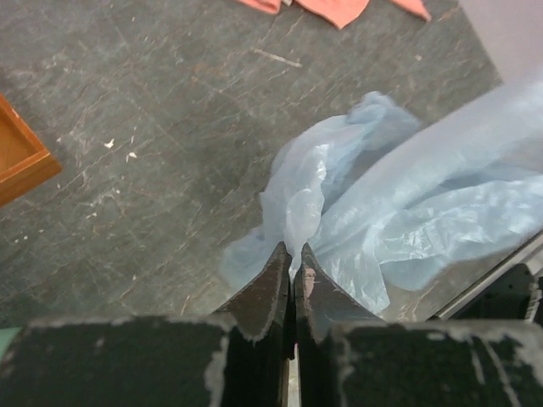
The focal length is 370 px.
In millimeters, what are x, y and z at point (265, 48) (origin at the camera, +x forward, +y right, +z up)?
(471, -6, 198)

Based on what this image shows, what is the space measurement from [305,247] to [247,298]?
0.158 ft

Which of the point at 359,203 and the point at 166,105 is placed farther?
the point at 166,105

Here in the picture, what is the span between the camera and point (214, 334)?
0.109ft

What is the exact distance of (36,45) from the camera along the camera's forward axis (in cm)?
39.6

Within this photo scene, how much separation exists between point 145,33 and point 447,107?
430mm

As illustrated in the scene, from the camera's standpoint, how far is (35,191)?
0.367 m

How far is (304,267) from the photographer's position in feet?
0.370

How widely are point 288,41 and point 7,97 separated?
1.049ft

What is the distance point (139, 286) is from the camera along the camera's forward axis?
0.373 m

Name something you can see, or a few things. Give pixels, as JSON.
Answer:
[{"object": "film", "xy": [441, 195]}]

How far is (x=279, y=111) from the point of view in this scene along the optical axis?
457 mm

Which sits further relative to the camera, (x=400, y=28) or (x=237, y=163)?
(x=400, y=28)

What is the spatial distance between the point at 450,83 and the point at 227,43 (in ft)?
1.133

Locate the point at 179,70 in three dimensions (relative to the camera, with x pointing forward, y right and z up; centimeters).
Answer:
(43.3, -10.6, 15.4)

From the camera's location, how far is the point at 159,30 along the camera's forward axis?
437 millimetres

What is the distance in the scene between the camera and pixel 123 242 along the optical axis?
1.238 feet

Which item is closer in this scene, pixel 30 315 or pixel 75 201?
pixel 30 315
